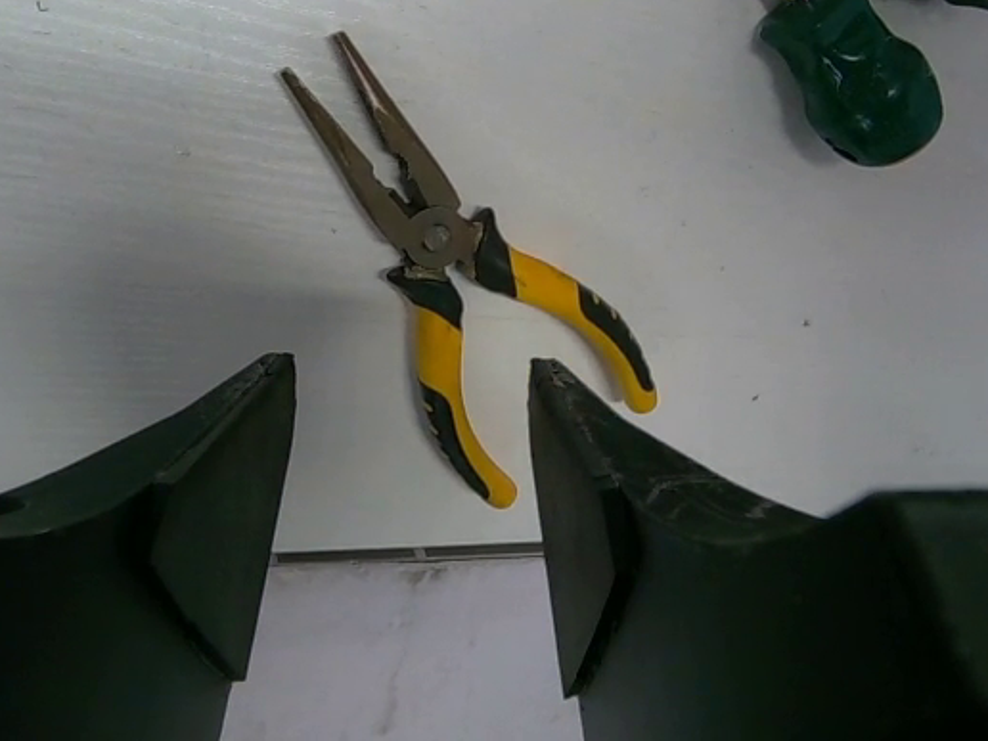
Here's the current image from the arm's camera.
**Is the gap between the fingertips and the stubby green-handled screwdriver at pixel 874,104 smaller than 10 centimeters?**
No.

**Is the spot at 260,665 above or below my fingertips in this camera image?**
Below.

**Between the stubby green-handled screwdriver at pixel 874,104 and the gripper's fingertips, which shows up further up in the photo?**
The stubby green-handled screwdriver at pixel 874,104.

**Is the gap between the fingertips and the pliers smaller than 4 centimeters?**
No.

